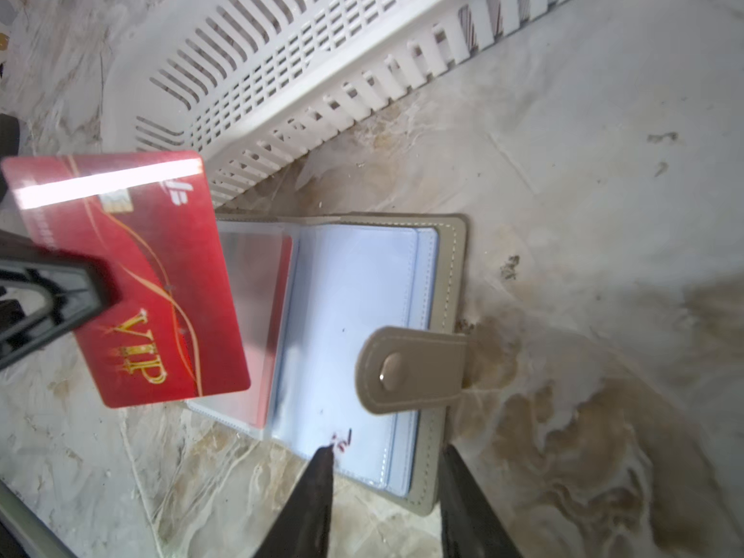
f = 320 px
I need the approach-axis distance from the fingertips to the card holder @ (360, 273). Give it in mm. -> 65 mm.
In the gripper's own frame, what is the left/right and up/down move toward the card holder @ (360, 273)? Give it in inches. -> Left 0.5 in, up 1.1 in.
